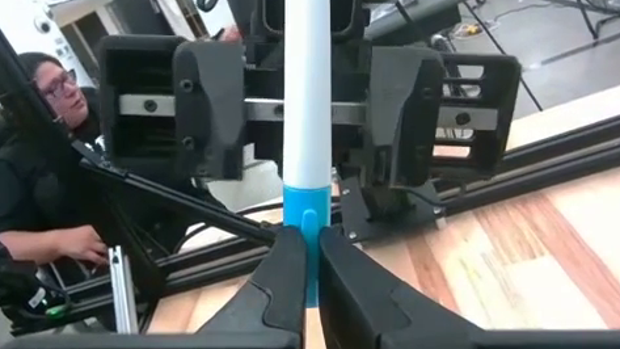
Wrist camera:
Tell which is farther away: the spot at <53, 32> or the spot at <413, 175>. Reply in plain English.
The spot at <53, 32> is further away.

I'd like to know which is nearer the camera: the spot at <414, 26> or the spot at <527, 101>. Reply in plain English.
Pretty sure it's the spot at <414, 26>.

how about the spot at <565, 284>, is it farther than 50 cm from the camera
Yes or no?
no

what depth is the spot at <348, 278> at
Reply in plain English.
Roughly 7.7 cm.

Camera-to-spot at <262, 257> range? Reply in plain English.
Estimated at 58.0 cm.

